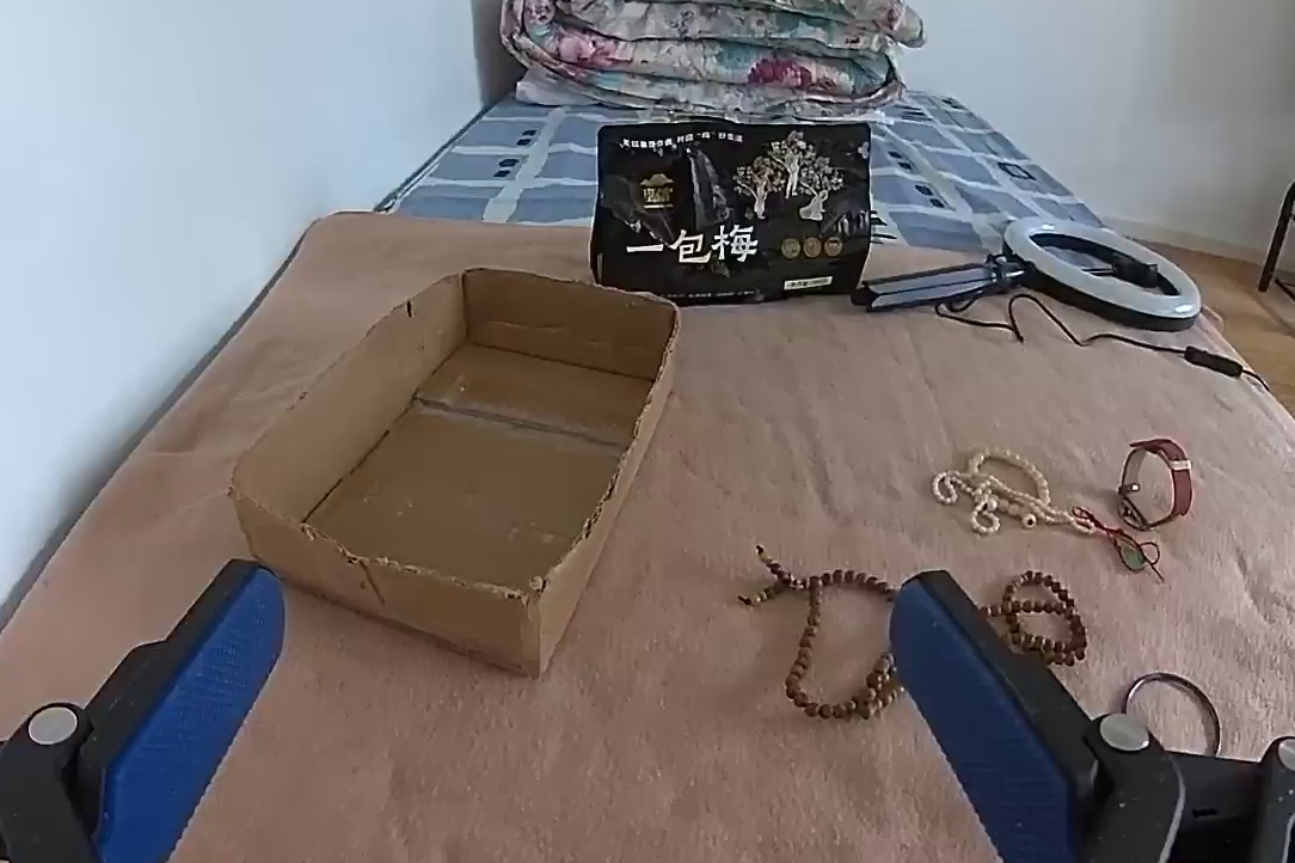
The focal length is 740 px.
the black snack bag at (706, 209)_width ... 5.8 inches.
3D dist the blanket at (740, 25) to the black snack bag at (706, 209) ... 29.8 inches.
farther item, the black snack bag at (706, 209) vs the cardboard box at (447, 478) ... The black snack bag.
